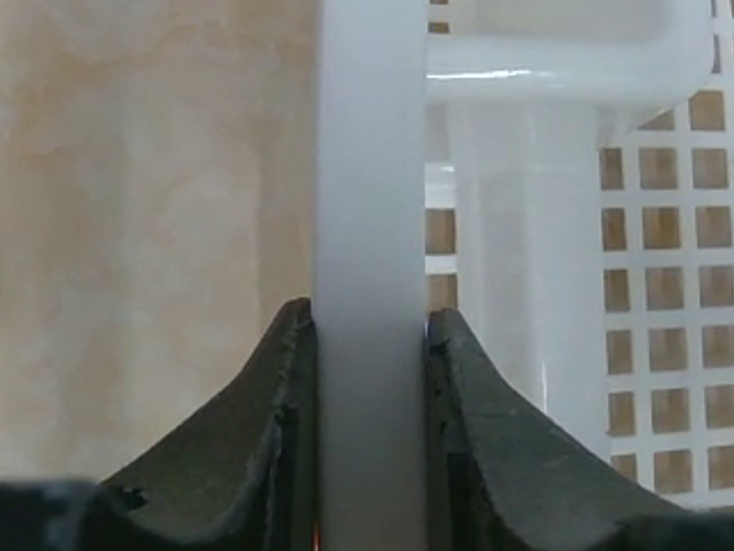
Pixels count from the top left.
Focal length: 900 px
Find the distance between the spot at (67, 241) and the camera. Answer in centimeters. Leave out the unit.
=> 25.4
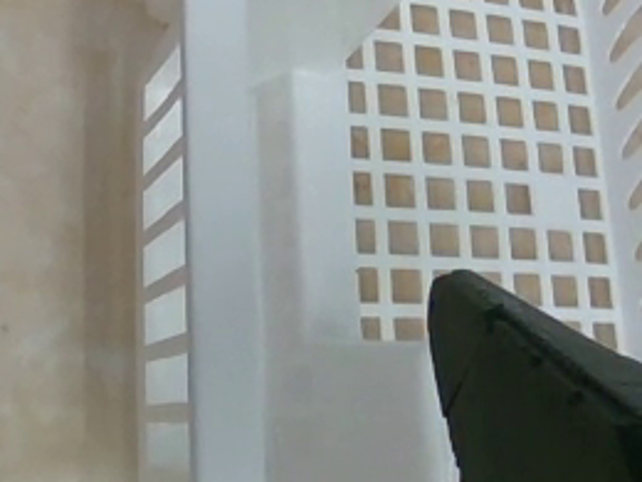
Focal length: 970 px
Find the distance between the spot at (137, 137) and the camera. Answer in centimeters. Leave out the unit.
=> 37.4
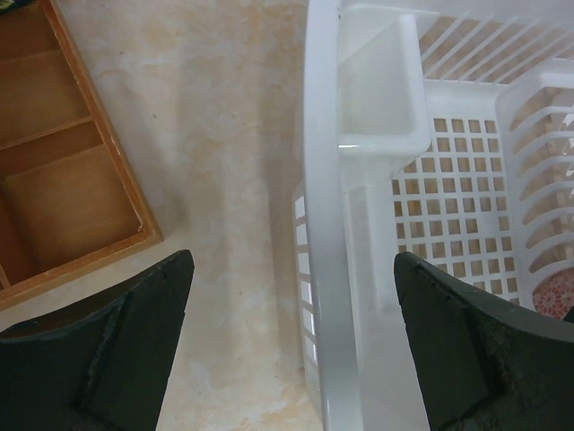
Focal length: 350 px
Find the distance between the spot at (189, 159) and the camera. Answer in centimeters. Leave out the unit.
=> 28.5
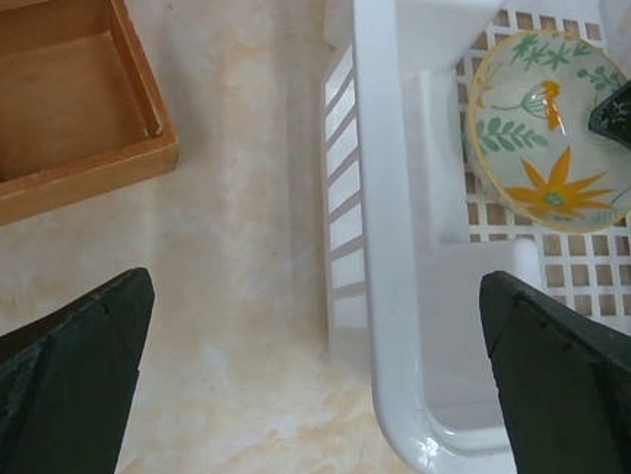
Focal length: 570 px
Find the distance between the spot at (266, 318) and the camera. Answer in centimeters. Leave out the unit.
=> 31.7
